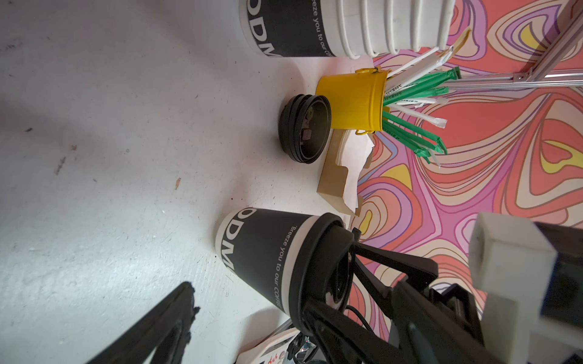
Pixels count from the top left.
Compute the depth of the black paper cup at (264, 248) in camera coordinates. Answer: about 17.0 cm
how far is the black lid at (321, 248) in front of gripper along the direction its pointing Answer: about 5.5 cm
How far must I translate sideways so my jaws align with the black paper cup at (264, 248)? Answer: left 2.3 cm
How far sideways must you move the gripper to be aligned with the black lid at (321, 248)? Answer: right 2.2 cm
